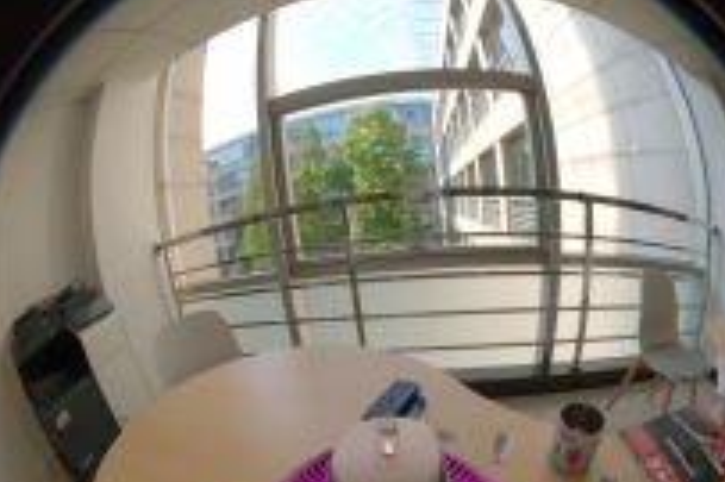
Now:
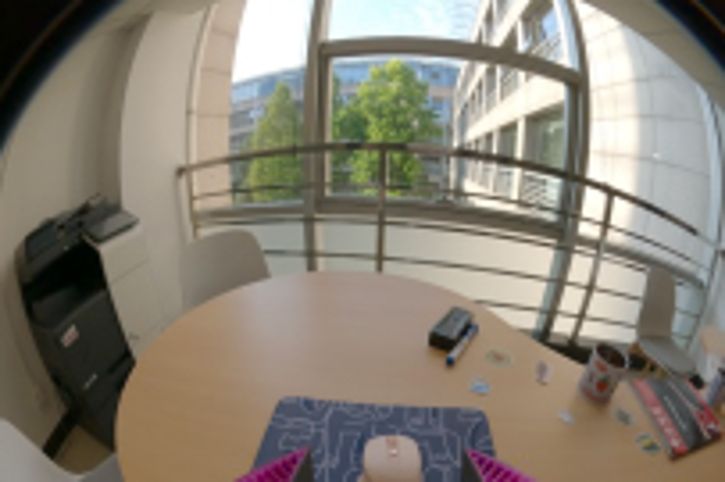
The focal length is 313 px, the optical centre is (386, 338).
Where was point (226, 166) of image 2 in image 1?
[199, 240]
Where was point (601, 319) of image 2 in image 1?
[602, 338]
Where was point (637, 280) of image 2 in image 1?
[632, 287]
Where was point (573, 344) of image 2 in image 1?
[576, 372]
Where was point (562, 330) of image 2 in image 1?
[562, 359]
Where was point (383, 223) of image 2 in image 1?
[356, 280]
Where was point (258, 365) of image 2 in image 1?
[197, 462]
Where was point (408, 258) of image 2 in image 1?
[388, 314]
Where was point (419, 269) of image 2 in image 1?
[402, 322]
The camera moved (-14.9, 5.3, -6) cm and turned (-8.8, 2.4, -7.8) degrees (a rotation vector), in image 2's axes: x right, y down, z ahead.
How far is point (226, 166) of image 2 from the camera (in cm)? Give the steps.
Match in image 1: (199, 240)
Lens distortion: too large to triangulate
Estimated depth ≈ 159.1 cm
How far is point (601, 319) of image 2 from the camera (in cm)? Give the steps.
Match in image 1: (602, 338)
Lens distortion: too large to triangulate
Estimated depth ≈ 170.0 cm
